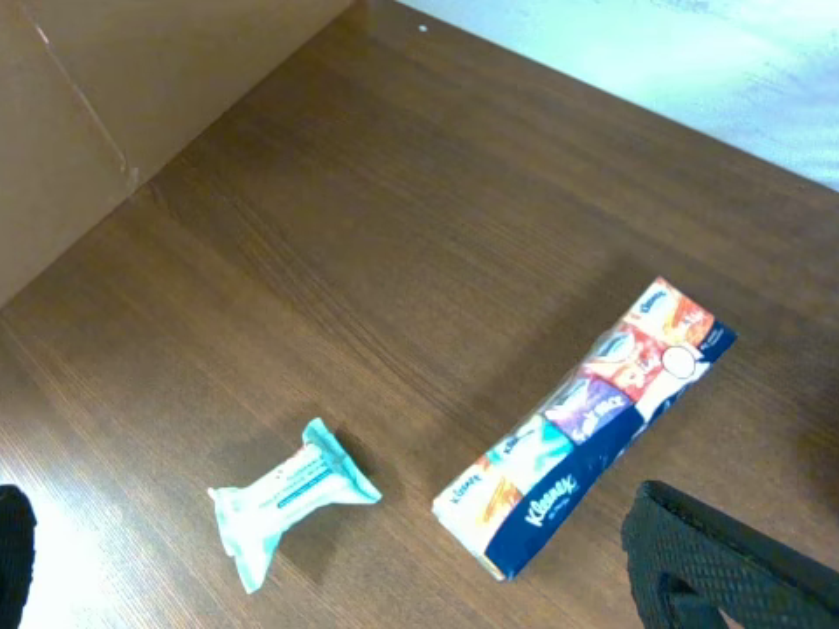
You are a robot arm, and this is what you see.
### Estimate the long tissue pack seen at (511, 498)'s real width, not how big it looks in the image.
Best guess: 6.2 cm.

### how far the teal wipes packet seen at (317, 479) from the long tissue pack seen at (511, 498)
Straight line: 14.4 cm.

